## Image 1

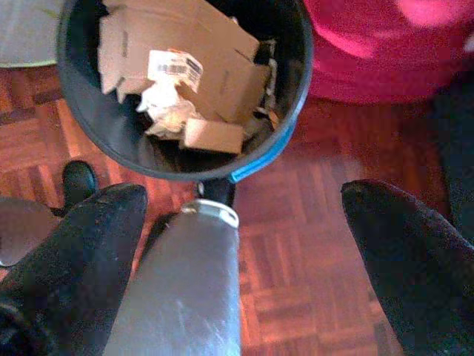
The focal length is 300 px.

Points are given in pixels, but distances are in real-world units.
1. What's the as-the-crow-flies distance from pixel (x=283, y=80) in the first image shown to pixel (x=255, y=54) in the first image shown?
5.5 centimetres
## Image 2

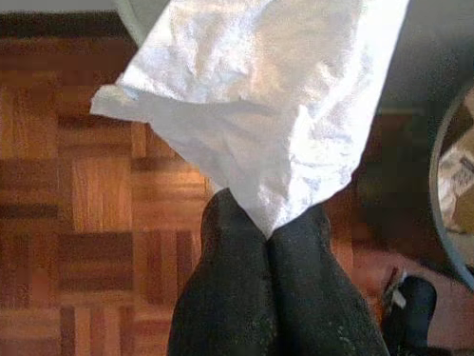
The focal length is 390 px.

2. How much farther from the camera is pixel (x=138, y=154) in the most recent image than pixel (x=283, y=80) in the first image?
24.5 centimetres
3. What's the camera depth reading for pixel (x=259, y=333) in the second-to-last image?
66.1 centimetres
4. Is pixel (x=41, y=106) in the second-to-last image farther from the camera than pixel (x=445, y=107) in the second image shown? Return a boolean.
true
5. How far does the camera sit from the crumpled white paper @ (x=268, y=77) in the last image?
7.4 centimetres
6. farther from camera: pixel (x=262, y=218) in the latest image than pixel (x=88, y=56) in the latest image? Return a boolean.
false
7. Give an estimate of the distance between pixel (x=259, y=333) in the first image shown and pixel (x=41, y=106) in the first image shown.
67.9 centimetres
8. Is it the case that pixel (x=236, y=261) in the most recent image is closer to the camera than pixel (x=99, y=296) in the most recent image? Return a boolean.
true
